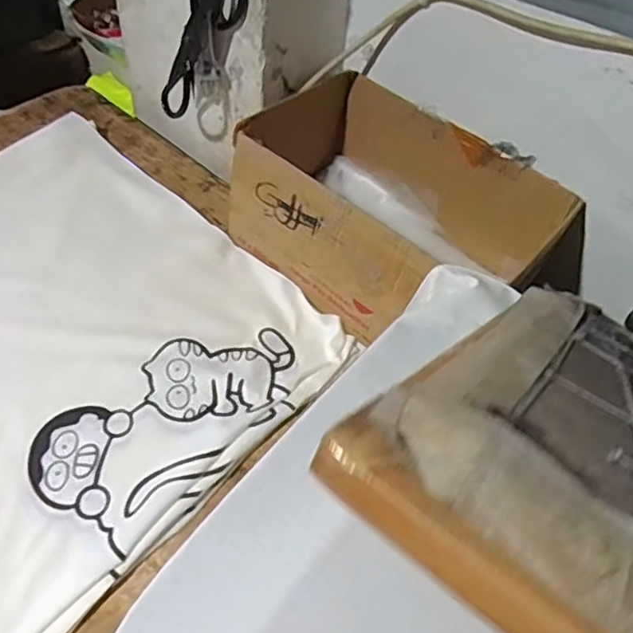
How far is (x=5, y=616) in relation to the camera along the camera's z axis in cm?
57.2

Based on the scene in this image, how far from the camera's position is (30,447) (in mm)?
660

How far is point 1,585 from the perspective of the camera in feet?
1.924

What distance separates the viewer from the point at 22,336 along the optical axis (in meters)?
0.731

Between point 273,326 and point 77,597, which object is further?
point 273,326

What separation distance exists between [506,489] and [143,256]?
25.99 inches

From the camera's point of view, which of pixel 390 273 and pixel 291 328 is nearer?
pixel 390 273

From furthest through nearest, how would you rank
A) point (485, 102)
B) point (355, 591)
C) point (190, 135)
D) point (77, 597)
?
point (190, 135) → point (485, 102) → point (77, 597) → point (355, 591)

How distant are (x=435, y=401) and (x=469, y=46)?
0.615 metres

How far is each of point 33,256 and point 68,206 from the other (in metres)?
0.104

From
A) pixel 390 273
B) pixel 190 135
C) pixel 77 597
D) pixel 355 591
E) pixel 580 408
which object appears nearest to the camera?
pixel 580 408

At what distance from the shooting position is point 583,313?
496 mm

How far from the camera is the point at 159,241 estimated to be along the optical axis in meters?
0.835

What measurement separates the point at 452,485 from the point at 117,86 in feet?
4.163

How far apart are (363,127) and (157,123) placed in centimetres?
34.5

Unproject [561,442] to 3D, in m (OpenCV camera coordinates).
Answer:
(0.115, 0.059, 0.301)

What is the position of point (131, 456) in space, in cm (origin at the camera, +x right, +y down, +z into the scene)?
(-20.0, 15.1, 67.4)

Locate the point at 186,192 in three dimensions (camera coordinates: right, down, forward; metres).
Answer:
(-0.198, -0.190, 0.941)

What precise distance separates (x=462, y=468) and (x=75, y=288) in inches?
25.17

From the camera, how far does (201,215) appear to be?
894mm

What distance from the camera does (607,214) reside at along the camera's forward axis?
2.463 ft

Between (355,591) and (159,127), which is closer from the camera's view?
(355,591)

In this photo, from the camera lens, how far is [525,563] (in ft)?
0.782
